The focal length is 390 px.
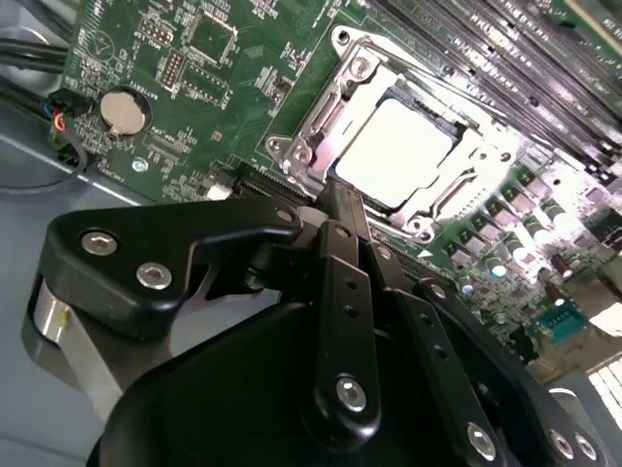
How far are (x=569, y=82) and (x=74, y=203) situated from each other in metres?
0.23

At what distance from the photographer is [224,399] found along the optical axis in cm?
6.0

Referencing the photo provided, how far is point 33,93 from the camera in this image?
0.627 ft

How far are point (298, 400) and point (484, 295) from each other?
0.20 m

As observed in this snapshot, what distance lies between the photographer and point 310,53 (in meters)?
0.16

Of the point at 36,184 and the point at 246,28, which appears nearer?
the point at 246,28

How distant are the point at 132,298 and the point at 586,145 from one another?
0.647 ft

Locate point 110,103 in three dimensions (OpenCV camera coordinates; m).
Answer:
(-0.089, -0.057, 0.170)

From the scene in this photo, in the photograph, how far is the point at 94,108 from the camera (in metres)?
0.18

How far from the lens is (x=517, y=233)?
0.21 metres

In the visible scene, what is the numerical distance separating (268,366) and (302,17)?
0.452ft

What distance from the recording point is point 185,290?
73mm

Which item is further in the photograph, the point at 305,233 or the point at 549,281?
the point at 549,281

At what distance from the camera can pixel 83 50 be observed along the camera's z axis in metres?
0.16

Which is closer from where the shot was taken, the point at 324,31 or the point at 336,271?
the point at 336,271

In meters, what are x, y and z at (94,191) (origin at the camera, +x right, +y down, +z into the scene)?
(-0.107, -0.020, 0.191)

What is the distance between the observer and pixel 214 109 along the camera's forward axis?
6.92 inches
